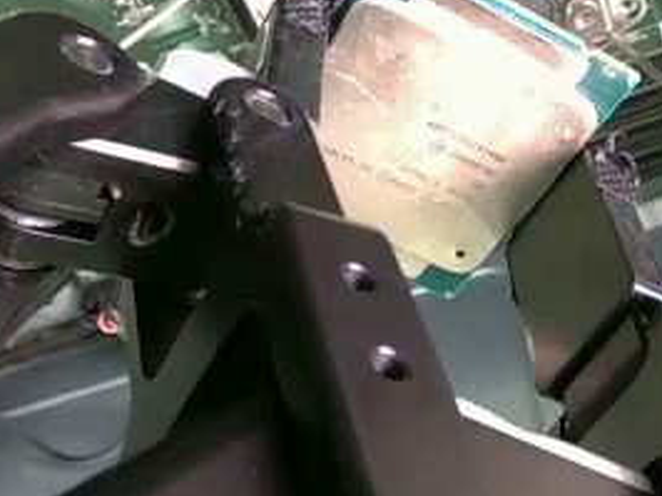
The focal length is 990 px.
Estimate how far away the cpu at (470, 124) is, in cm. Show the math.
Real size: about 4.3 cm
Endpoints: (339, 7), (545, 191)
Apparent size = sqrt((545 - 339)^2 + (191 - 7)^2) = 276 px
Depth = focal length * real size / apparent size = 990 * 4.3 / 276 = 15.4 cm
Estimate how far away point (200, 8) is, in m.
0.271
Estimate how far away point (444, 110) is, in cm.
15.0
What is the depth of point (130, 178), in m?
0.109
